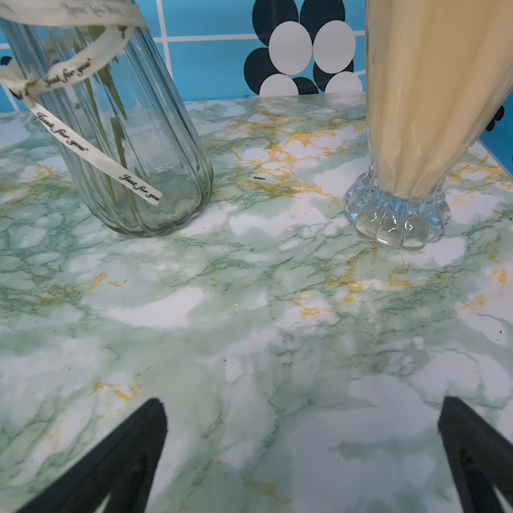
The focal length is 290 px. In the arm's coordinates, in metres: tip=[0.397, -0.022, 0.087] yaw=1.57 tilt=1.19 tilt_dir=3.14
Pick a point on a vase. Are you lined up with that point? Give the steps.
Vase: pixel (448, 54)
Where the gripper would land if lowered vertically: (294, 455)
Offset right in the picture ≈ 0.073 m
Offset up in the picture ≈ 0.138 m
Picture right, in the arm's axes = (cos(yaw), sin(yaw)) = (cos(1.57), sin(1.57)) = (0.001, 1.000)
Picture up, in the arm's axes = (-sin(yaw), cos(yaw)) = (-1.000, 0.001)
Move = offset right × picture right + offset up × picture up = 0.073 × (0.001, 1.000) + 0.138 × (-1.000, 0.001) = (-0.138, 0.073) m
Target = tip + move = (0.397, -0.022) + (-0.138, 0.073) = (0.259, 0.051) m
Length of the move = √((-0.138)² + 0.073²) = 0.156 m
Lined up (within 0.02 m)? 0.156 ≥ 0.02, so no
